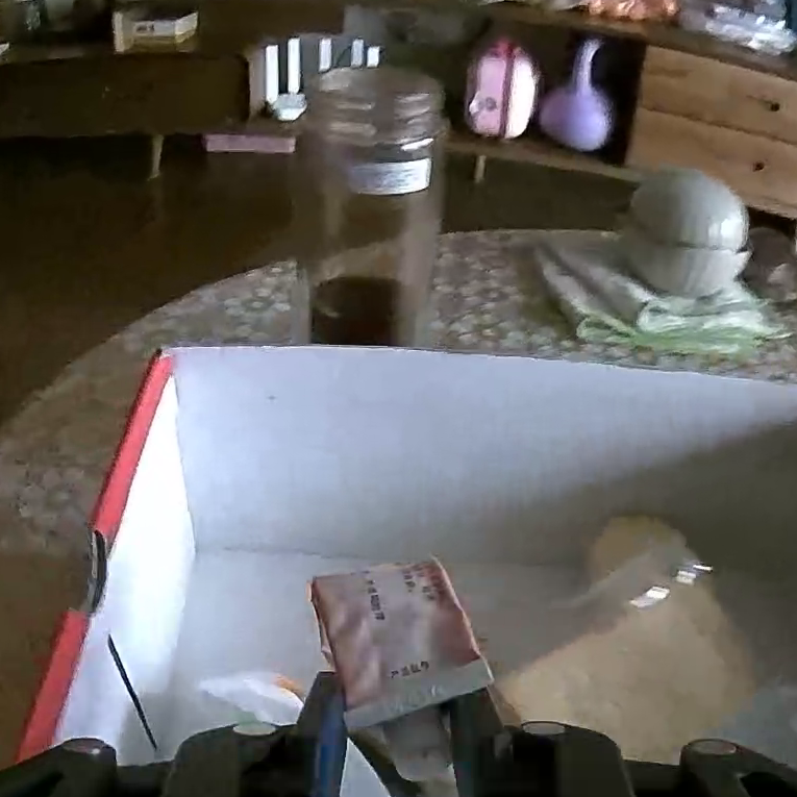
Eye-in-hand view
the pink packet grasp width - 0.028 m
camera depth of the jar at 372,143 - 0.287 m
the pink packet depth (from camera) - 0.153 m
